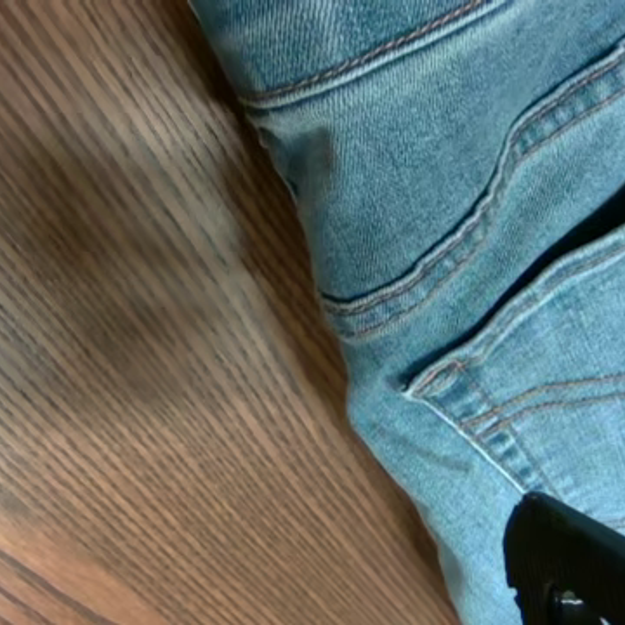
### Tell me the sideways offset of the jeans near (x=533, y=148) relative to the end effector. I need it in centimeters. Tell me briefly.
7.4 cm right, roughly.

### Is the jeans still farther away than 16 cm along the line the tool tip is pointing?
No.

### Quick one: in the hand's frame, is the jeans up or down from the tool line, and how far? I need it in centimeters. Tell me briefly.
4.8 cm up in the tool frame.

